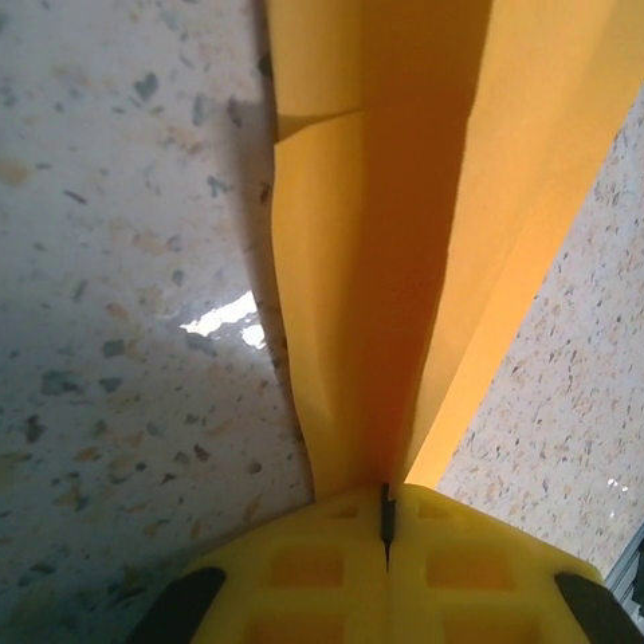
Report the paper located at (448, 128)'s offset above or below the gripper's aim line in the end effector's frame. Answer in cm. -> 6.4 up
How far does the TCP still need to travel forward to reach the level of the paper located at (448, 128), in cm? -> 0.7
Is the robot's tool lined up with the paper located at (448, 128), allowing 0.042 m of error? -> No.
